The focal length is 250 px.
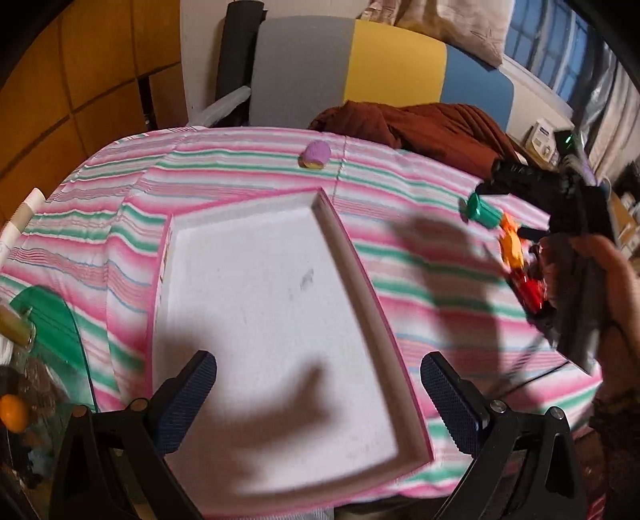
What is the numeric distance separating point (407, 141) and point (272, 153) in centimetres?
28.9

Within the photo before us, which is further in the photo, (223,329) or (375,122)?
(375,122)

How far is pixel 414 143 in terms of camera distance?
0.438 m

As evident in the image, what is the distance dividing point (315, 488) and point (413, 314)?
18.2 cm

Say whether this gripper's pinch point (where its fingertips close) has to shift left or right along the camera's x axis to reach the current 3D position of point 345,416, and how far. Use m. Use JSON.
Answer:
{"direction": "right", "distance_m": 0.022}

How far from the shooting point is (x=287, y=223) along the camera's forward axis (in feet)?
0.930

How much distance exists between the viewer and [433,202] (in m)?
0.345

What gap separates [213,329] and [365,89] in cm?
98.0

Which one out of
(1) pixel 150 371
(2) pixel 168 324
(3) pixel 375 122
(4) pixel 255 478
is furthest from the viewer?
(3) pixel 375 122

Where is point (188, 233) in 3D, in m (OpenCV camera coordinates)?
(-0.156, -0.055, 0.265)

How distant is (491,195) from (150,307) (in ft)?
1.173

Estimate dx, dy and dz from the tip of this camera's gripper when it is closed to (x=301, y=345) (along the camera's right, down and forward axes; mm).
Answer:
(-13, 20, 71)

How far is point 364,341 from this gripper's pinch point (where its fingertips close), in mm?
88

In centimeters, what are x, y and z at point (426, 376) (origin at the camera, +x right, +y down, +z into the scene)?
(5.1, 4.5, 10.0)

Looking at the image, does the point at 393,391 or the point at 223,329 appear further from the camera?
the point at 223,329

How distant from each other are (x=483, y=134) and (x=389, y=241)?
0.534 metres

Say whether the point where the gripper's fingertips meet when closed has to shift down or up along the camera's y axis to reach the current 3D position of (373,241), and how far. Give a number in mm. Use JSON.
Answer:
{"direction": "up", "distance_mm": 79}

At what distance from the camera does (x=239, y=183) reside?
33.0cm

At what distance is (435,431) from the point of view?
168 millimetres

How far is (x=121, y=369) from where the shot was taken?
16.3cm

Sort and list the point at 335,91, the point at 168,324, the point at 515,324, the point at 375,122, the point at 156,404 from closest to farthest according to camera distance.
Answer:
the point at 156,404 < the point at 168,324 < the point at 515,324 < the point at 375,122 < the point at 335,91

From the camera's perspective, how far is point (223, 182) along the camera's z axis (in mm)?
330

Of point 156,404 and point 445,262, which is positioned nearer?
point 156,404

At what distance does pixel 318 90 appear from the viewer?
751 millimetres

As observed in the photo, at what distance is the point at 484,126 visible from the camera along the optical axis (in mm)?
457

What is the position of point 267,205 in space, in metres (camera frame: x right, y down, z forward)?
(-0.061, -0.089, 0.285)

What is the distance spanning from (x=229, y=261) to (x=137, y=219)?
0.597 ft
